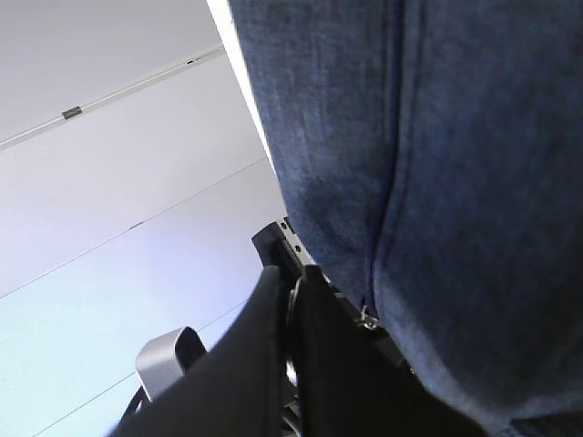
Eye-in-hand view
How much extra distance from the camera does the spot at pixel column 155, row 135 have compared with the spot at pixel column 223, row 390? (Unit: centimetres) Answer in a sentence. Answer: I'd say 100.0cm.
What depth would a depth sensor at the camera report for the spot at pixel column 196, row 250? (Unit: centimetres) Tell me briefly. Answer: 110.6cm or so.
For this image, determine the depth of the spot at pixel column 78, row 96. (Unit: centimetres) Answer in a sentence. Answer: It's about 101.0cm away.
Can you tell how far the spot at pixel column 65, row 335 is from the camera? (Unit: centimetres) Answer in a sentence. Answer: It's about 101.1cm away.
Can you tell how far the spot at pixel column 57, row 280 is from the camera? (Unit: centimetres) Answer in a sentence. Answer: It's roughly 100.6cm from the lens.
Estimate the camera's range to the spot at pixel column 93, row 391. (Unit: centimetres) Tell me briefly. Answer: 103.3cm.
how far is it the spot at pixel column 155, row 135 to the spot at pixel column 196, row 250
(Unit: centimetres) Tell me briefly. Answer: Roughly 29.6cm in a straight line.
